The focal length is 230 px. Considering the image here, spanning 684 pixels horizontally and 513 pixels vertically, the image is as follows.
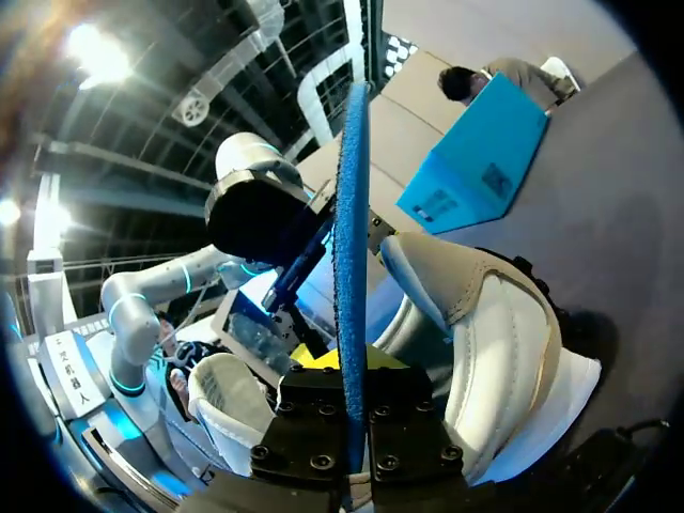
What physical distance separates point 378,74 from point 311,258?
6.196m

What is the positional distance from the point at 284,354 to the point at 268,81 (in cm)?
479.5

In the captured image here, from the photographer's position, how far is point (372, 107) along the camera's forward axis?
2.059 metres

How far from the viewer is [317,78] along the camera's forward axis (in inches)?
142.51

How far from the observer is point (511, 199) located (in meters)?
0.270

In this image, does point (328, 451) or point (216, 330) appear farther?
point (216, 330)

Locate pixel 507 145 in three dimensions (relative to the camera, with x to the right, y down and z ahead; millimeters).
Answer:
(240, -187, 266)

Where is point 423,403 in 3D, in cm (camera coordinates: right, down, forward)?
(2.4, 5.0, 6.6)

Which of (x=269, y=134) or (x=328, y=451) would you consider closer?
(x=328, y=451)

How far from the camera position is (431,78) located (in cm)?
179.6

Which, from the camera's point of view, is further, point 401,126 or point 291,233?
point 401,126

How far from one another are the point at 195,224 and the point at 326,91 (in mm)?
4402

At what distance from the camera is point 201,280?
53.2 cm

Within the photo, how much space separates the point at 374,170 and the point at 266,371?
2.593 meters

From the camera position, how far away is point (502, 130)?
10.41 inches

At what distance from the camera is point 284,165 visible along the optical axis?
22.6cm

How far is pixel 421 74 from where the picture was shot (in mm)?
1810
